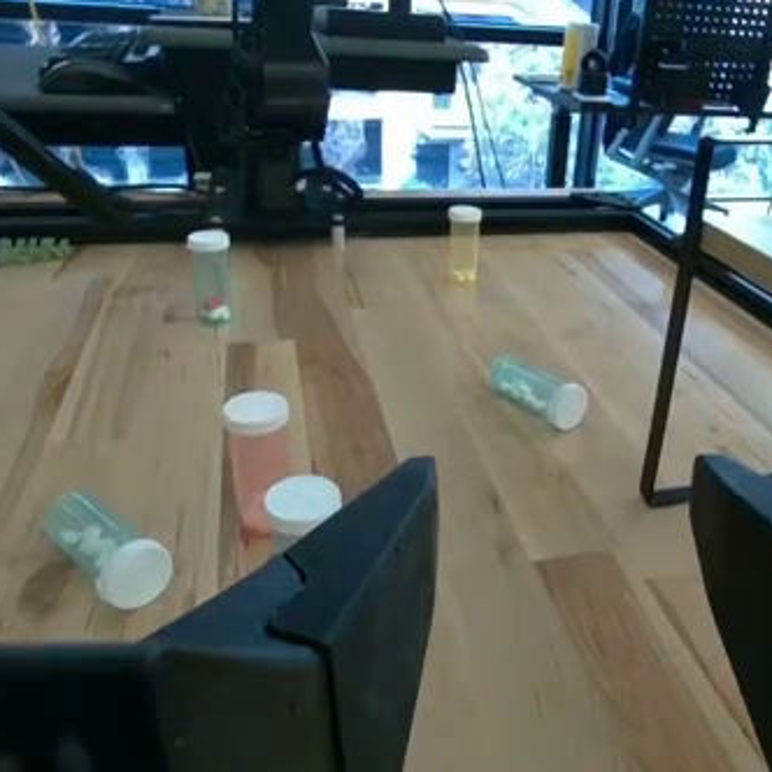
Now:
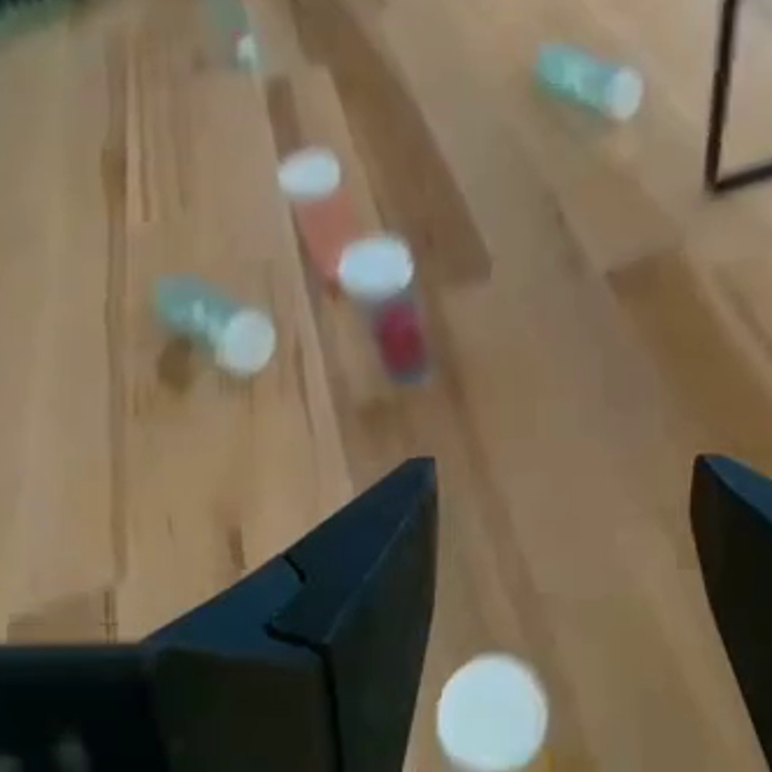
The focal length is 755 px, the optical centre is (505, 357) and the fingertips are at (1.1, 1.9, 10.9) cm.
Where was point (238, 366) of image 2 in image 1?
[117, 598]
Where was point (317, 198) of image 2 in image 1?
[256, 432]
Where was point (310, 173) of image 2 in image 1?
[256, 406]
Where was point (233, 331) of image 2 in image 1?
[125, 562]
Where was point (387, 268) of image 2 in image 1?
[312, 506]
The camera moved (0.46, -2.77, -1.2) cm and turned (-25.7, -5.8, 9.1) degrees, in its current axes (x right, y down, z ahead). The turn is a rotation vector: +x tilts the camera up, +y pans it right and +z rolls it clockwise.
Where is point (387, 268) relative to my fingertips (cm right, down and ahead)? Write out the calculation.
Same point in image 1: (312, 506)
Lens distortion: small
Corrected for the turn = (312, 506) rotated by (25.7, 5.8, -9.1) degrees = (390, 186)
Shift in y = 186 − 268 = -82 px
Pixels from centre = 186 − 357 = -171 px
Depth = (focal length × move down − pixels from centre × move ahead) ÷ shift = (755 × (-2.77) − (-171) × (-1.2)) ÷ (-82) = (-2091.35 − 205.2) ÷ (-82) = -2296.55 ÷ (-82) = 28.0 cm
Right of the camera = (x − centre x) × depth ÷ focal length = (387 − 505) × 28.0 ÷ 755 = -4.4 cm
Down from the camera = (y − centre y) × depth ÷ focal length = (268 − 357) × 28.0 ÷ 755 = -3.3 cm
Offset = (right, down, depth) − fingertips = (-4.4, -3.3, 28.0) − (1.1, 1.9, 10.9) = (-5.5, -5.2, 17.1) cm
Between the fingers? no
